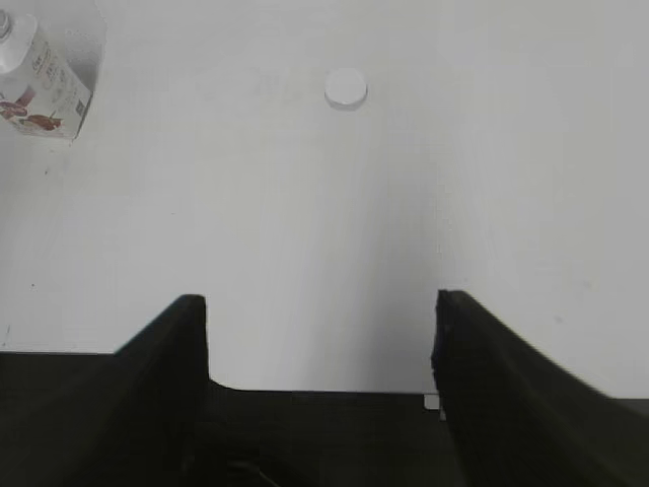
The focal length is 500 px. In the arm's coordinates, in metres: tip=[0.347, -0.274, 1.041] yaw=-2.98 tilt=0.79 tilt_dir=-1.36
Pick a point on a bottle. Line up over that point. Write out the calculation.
Bottle: pixel (44, 96)
Going straight down, the gripper lands at: (335, 384)
Error right in the image ≈ -0.227 m
Error up in the image ≈ 0.221 m
Image right, in the arm's axes = (cos(yaw), sin(yaw)) = (cos(-2.98), sin(-2.98)) = (-0.987, -0.161)
Image up, in the arm's axes = (-sin(yaw), cos(yaw)) = (0.161, -0.987)
Move = error right × image right + error up × image up = -0.227 × (-0.987, -0.161) + 0.221 × (0.161, -0.987) = (0.260, -0.182) m
Target = tip + move = (0.347, -0.274) + (0.260, -0.182) = (0.607, -0.456) m
Distance to move = √(0.260² + (-0.182)²) = 0.317 m
Lined up to begin with (within 0.02 m)? 0.317 ≥ 0.02, so no
